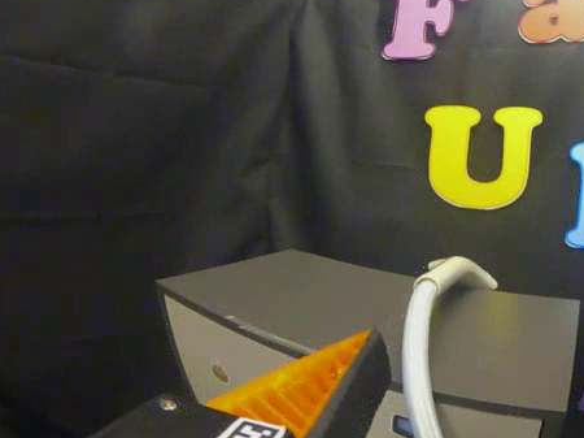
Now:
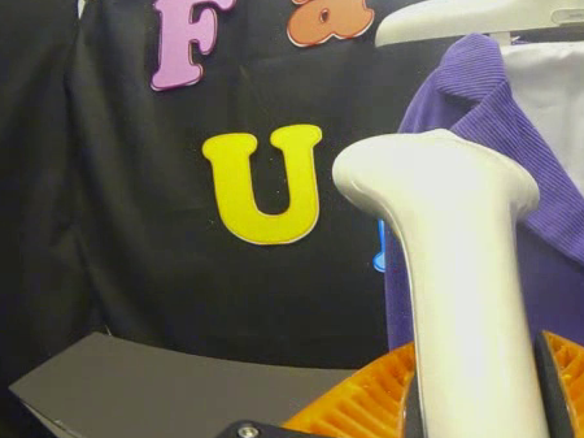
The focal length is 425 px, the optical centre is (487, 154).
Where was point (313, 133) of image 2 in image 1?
[534, 116]
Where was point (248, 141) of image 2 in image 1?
[471, 114]
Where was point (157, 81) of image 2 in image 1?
[389, 51]
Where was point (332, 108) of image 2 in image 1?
[554, 98]
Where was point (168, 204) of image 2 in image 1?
[377, 158]
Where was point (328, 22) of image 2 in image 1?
[557, 26]
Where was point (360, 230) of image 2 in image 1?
[558, 208]
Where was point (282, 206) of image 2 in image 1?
[492, 175]
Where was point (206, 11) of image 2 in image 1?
out of view
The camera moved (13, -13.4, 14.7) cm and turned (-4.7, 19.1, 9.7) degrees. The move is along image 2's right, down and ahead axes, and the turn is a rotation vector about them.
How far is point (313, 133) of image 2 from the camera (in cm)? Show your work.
Same point in image 1: (534, 116)
Lens distortion: too large to triangulate
Depth ≈ 91.6 cm
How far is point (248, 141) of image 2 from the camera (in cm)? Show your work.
Same point in image 1: (471, 114)
Lens distortion: too large to triangulate
Depth ≈ 88.6 cm
